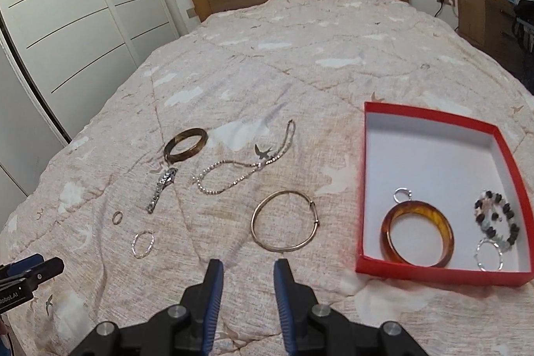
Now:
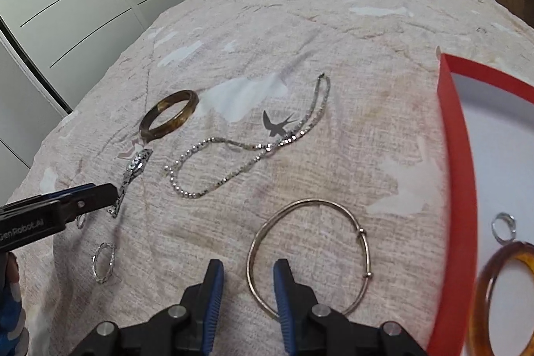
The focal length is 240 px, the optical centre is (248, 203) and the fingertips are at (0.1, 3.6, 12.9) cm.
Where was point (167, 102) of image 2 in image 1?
[182, 136]
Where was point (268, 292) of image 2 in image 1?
[264, 238]
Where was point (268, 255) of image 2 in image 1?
[262, 219]
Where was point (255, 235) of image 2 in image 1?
[254, 210]
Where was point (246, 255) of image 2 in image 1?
[250, 221]
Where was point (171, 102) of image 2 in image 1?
[185, 136]
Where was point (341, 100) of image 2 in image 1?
[302, 136]
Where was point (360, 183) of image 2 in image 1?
[311, 180]
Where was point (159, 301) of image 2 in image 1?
[196, 254]
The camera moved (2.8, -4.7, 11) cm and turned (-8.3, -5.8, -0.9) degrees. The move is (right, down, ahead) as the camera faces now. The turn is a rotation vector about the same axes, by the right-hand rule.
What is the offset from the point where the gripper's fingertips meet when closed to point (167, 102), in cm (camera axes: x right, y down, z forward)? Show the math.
In image 1: (182, 136)
Lens distortion: too large to triangulate
Depth by eye ≈ 25.8 cm
Right of the camera ≈ -9.7 cm
Down from the camera ≈ -12.0 cm
Offset = (right, down, depth) − fingertips = (-9.7, -12.0, 25.8) − (0.1, 3.6, 12.9) = (-9.8, -15.6, 12.9) cm
Between the fingers? no
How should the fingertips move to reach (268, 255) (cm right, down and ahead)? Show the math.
In image 1: (262, 219)
Lens distortion: small
Corrected for the turn = (262, 219) rotated by (8.3, 5.8, 0.9) degrees = (287, 185)
Parallax in y = 185 − 255 = -70 px
Pixels from centre = 185 − 203 = -18 px
Depth = (focal length × move down − pixels from centre × move ahead) / parallax = (240 × (-4.7) − (-18) × 11) / (-70) = (-1128 − (-198)) / (-70) = -930 / (-70) = 13.3 cm
Right of the camera = (x − centre x) × depth / focal length = (268 − 248) × 13.3 / 240 = 1.1 cm
Down from the camera = (y − centre y) × depth / focal length = (255 − 203) × 13.3 / 240 = 2.9 cm
Offset = (right, down, depth) − fingertips = (1.1, 2.9, 13.3) − (0.1, 3.6, 12.9) = (1.0, -0.7, 0.4) cm
Between the fingers? maybe
